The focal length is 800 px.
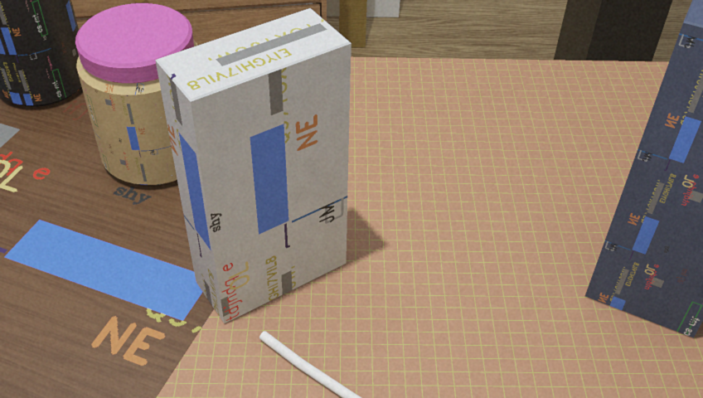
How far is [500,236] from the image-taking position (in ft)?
1.745

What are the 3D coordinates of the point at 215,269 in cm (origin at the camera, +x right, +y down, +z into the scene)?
(-7.5, 3.9, 44.1)

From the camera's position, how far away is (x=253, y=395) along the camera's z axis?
443 millimetres

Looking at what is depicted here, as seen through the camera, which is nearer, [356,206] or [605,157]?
[356,206]

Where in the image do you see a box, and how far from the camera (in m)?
(261, 157), 0.407 m

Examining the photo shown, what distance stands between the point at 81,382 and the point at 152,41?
8.32 inches

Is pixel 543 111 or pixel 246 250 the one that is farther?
pixel 543 111

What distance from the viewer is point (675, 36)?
2215 mm

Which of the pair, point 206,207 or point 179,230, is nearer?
point 206,207

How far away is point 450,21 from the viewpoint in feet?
7.358

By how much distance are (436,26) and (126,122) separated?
1804 mm

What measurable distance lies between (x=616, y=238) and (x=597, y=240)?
77mm

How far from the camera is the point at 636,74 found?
26.20 inches

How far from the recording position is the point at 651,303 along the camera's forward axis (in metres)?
0.474

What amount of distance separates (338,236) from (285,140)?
98 mm

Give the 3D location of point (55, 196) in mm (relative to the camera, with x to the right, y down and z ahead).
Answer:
(-203, -2, 550)

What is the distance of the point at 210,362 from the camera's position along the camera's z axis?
458 mm

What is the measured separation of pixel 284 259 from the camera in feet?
1.547

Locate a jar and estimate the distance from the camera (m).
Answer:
(131, 87), 0.497 m
